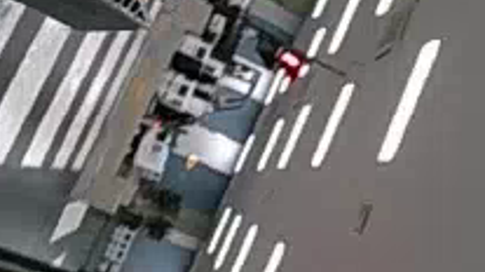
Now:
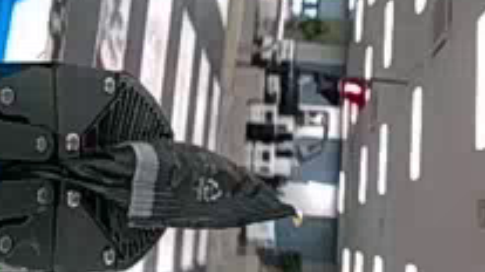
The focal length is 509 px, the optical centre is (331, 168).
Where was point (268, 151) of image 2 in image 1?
[187, 86]
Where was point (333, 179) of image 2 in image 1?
[241, 138]
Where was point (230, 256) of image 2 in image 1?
[109, 174]
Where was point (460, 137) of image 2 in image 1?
[368, 143]
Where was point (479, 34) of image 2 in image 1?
[420, 58]
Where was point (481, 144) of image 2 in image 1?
[383, 157]
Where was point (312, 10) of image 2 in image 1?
out of view
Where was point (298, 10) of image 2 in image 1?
out of view
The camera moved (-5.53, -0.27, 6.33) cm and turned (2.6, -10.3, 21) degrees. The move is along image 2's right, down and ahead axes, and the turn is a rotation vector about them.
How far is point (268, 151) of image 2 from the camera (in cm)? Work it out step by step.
In image 1: (187, 86)
Lens distortion: small
Without the rotation = (187, 86) rotated by (-2.6, 10.3, -21) degrees = (266, 150)
Parallax in x = 266 - 268 = -2 px, too small to triangulate
Estimated depth ≈ 926.6 cm
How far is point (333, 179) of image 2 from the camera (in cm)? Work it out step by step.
In image 1: (241, 138)
Lens distortion: small
Without the rotation = (241, 138) rotated by (-2.6, 10.3, -21) degrees = (331, 178)
Parallax in x = 331 - 333 = -2 px, too small to triangulate
Estimated depth ≈ 1280.2 cm
